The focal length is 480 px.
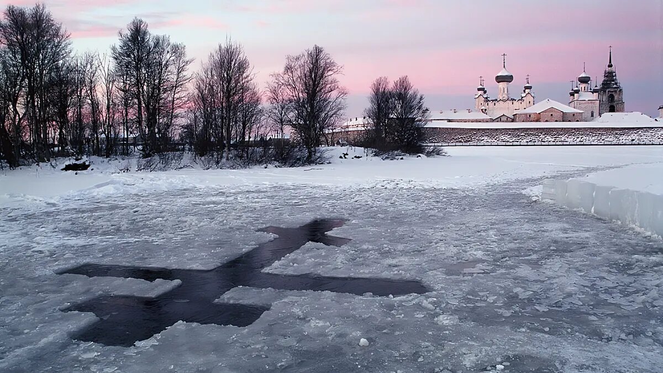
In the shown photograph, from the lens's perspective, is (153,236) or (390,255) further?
(153,236)

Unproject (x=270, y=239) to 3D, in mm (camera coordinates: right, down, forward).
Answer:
(-951, 826, 7551)

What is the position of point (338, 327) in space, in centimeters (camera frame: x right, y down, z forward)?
(6, 113, 390)

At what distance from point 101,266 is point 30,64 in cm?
2339

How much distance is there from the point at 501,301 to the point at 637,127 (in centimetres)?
7284

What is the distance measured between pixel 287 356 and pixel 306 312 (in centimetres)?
91

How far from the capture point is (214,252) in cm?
666

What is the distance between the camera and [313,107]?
3241 centimetres

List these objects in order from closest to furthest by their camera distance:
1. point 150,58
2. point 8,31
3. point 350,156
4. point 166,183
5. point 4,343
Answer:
point 4,343 < point 166,183 < point 8,31 < point 150,58 < point 350,156

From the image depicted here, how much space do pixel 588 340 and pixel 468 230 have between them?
443cm

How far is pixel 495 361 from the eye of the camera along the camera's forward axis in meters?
3.23

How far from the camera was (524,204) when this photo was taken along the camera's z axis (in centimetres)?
1108

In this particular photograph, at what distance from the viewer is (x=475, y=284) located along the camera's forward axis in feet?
16.6

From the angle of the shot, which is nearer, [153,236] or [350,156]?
[153,236]

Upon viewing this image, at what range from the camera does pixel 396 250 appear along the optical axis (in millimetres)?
6691

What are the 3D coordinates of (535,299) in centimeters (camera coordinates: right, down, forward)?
(192, 106, 457)

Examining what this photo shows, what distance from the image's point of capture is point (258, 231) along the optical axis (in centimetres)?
826

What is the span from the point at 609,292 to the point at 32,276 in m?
6.17

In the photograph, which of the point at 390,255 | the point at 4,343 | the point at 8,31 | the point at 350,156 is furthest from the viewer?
the point at 350,156

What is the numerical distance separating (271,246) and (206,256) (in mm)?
985

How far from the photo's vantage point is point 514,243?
697 centimetres

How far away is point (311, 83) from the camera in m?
32.4
